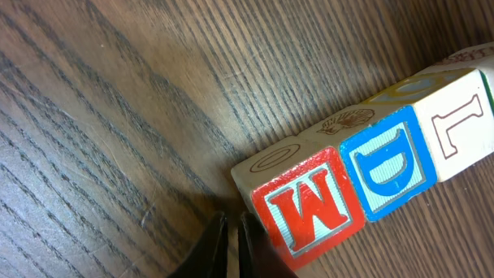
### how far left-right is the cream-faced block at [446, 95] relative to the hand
Roughly 7.1 centimeters right.

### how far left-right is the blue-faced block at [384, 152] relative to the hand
Roughly 4.9 centimeters right.

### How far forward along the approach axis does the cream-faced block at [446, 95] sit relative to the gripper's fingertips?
1.2 centimeters in the pointing direction.

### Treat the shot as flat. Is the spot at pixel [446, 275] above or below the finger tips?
In the shot, the spot at pixel [446, 275] is below the finger tips.

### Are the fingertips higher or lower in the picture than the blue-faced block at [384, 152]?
The fingertips are lower in the picture.

